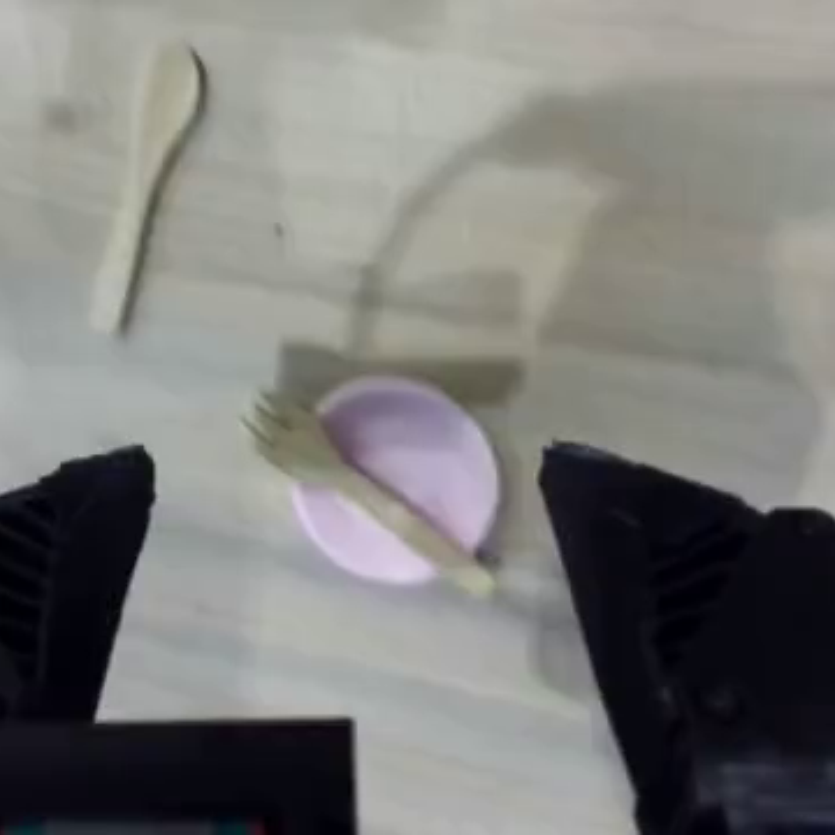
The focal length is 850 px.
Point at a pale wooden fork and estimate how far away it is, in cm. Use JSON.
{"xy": [295, 448], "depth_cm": 32.7}
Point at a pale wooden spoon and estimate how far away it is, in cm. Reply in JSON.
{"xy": [172, 91], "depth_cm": 31.0}
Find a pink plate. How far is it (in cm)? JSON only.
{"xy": [414, 441], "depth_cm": 32.0}
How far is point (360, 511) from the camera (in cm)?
32.9
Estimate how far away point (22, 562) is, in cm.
15.2
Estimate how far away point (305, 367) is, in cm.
32.9
